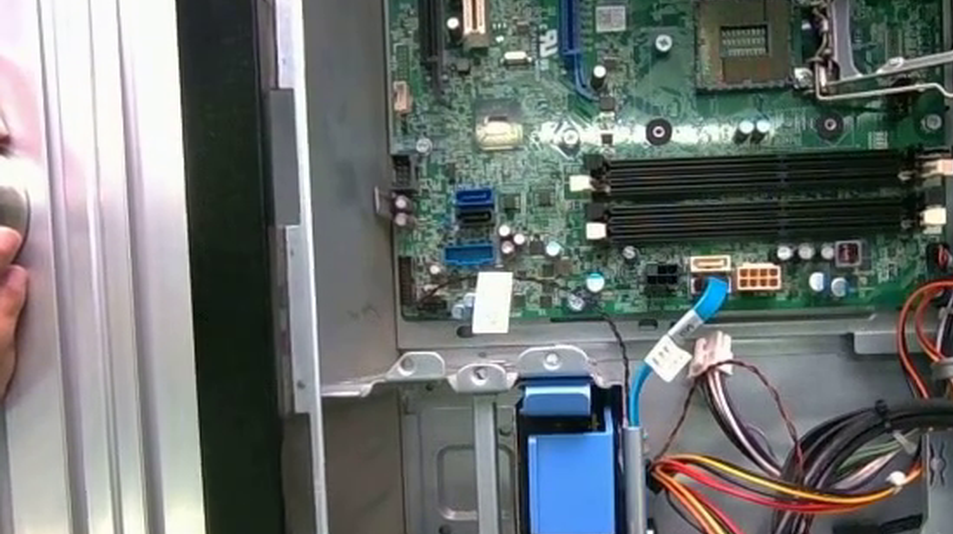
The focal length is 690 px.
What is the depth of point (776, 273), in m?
0.291
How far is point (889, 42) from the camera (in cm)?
29.4
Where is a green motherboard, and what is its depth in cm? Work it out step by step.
Location: (634, 65)
Endpoints: (393, 128), (945, 128)
Size in pixels = 945 − 393 = 552 px
True size ≈ 24.2 cm
Distance = focal length × true size ÷ size in pixels = 690 × 24.2 ÷ 552 = 30.2 cm
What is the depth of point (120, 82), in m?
0.331
